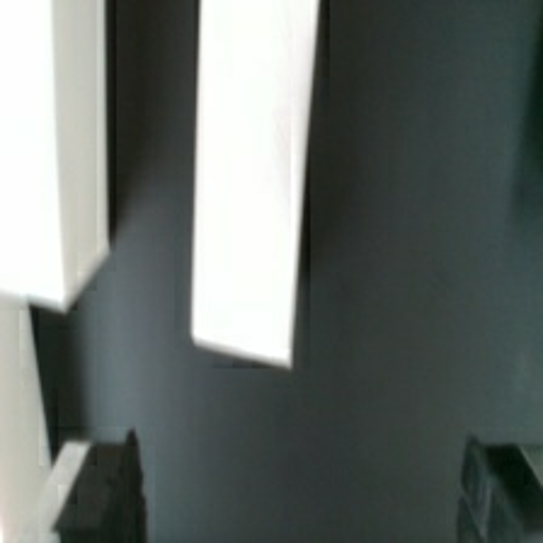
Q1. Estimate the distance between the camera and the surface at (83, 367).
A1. ~15.7 centimeters.

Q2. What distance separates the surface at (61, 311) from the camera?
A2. ~15.3 centimeters.

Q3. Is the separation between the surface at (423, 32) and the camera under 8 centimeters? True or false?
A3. False.

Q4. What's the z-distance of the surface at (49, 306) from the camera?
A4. ~15.4 centimeters.

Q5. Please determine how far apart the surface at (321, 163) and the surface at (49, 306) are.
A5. ~11.2 centimeters.

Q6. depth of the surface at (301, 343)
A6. ~15.0 centimeters.

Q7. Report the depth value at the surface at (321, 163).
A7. ~13.6 centimeters.

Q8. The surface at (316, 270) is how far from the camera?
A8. ~14.3 centimeters.

